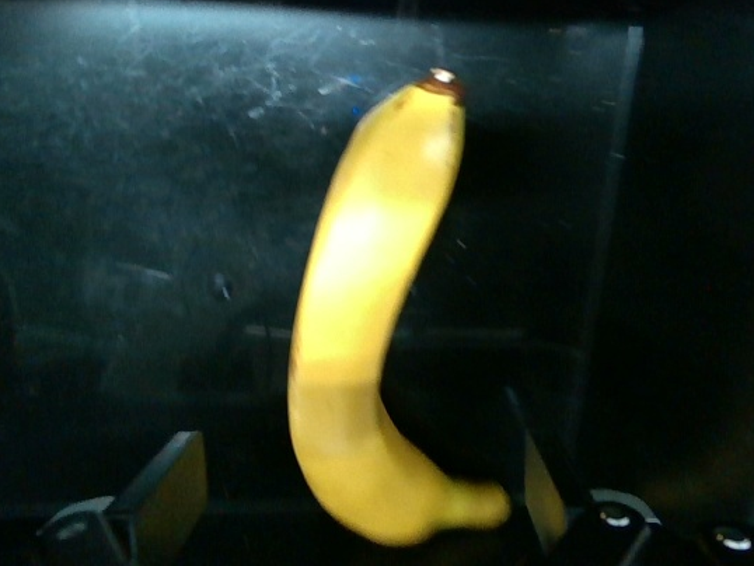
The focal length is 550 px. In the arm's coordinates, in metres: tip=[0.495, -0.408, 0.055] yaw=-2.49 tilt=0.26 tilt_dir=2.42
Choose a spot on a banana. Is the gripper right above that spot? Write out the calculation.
Banana: at (367, 475)
Going straight down, the gripper lands at: (368, 390)
Error right in the image ≈ -0.001 m
Error up in the image ≈ -0.038 m
Image right, in the arm's axes = (cos(yaw), sin(yaw)) = (cos(-2.49), sin(-2.49)) = (-0.795, -0.606)
Image up, in the arm's axes = (-sin(yaw), cos(yaw)) = (0.606, -0.795)
Move = error right × image right + error up × image up = -0.001 × (-0.795, -0.606) + (-0.038) × (0.606, -0.795) = (-0.022, 0.031) m
Goal = tip + move = (0.495, -0.408) + (-0.022, 0.031) = (0.473, -0.377) m
Length of the move = √((-0.022)² + 0.031²) = 0.038 m
Lined up (within 0.02 m)? 0.038 ≥ 0.02, so no
